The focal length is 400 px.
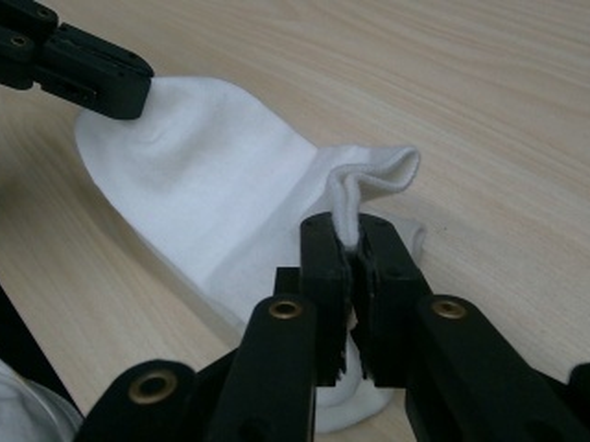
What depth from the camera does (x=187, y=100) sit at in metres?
0.181

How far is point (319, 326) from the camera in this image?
78mm

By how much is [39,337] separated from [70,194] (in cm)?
8.2

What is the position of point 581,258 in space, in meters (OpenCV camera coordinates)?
(0.116, 0.015, 0.158)

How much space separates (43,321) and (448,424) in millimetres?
202

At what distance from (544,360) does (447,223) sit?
0.065m

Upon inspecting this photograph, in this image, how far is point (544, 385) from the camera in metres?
0.052

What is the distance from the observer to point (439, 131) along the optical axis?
0.201 m

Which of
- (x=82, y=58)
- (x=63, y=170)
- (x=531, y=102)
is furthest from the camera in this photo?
(x=63, y=170)

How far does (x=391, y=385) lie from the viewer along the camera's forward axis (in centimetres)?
7.7

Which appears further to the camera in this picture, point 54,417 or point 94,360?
point 54,417

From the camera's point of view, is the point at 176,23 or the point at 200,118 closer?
the point at 200,118

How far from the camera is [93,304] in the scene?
0.197 metres

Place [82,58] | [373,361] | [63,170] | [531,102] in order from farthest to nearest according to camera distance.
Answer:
[63,170], [531,102], [82,58], [373,361]

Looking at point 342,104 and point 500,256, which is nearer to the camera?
point 500,256

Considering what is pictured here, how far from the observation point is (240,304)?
0.156 m

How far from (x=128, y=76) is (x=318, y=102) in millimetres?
102

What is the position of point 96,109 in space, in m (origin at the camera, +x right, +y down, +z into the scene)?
(-0.085, -0.048, 0.174)

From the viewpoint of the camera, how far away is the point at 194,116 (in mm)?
180

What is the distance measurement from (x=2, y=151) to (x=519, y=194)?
1.003 ft

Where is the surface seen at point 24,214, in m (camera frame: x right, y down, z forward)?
(-0.156, -0.004, 0.235)

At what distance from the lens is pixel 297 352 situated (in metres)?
0.061

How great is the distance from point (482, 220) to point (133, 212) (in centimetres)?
15.5
